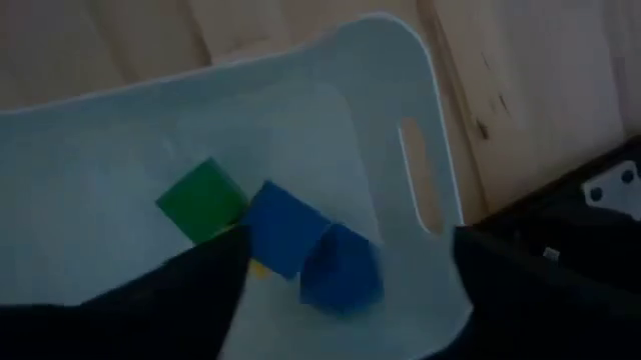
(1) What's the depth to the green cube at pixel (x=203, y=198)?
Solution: 0.158 metres.
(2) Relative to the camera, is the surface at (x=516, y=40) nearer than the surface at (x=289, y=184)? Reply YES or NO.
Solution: NO.
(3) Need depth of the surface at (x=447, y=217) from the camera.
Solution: 0.143 metres.
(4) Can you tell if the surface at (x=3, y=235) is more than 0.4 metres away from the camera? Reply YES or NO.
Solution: NO.
